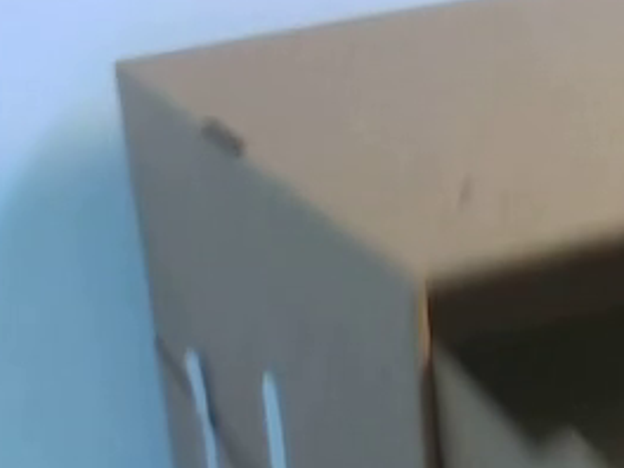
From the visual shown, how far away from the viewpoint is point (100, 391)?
28.16 inches

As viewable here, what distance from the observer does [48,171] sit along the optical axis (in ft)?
2.195

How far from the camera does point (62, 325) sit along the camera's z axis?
2.290ft

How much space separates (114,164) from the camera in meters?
0.675

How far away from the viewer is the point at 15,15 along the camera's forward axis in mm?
639

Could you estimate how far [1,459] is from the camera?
71.6 centimetres

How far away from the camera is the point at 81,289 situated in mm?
694

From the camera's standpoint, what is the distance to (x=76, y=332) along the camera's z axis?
2.299 ft
